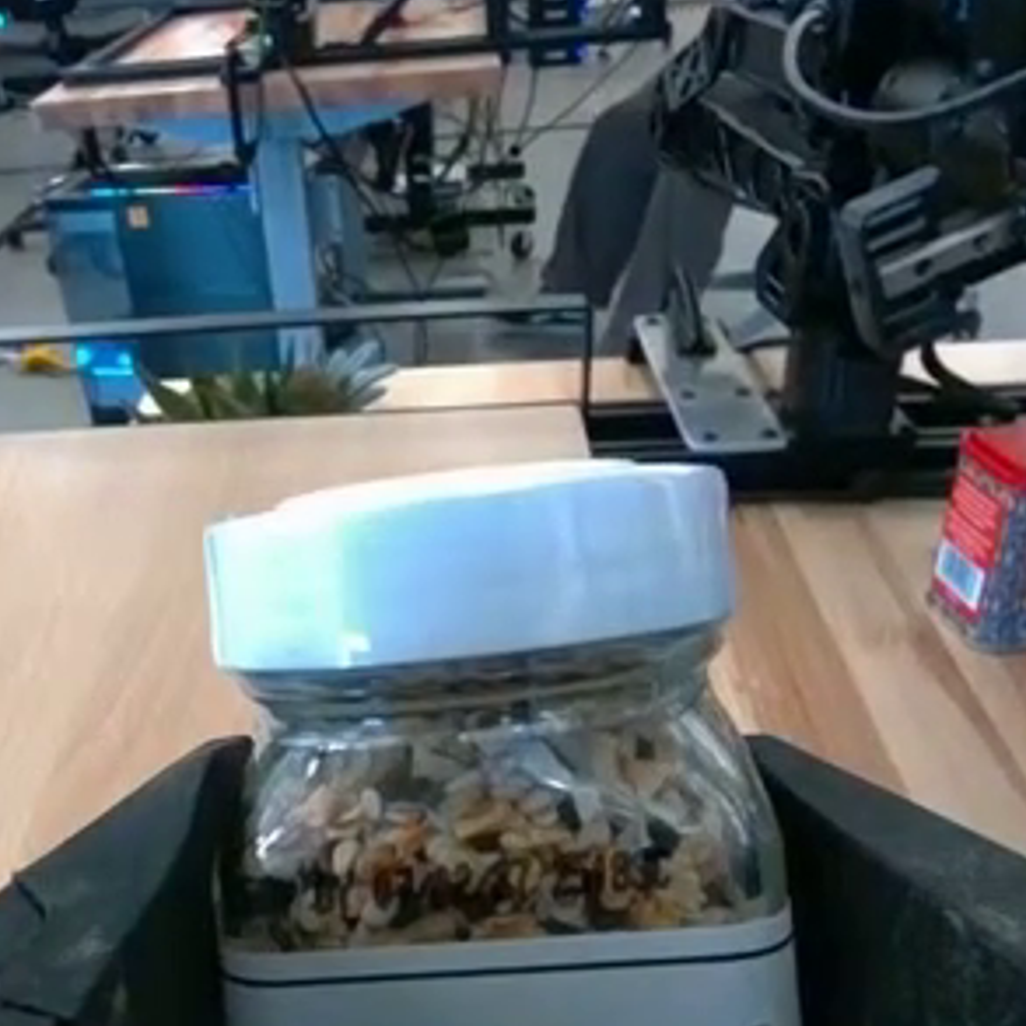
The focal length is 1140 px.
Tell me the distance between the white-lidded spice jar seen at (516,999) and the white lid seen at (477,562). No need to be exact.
3 centimeters
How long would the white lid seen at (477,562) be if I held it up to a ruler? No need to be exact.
4 centimeters
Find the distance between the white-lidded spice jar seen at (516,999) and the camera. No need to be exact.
8 centimeters
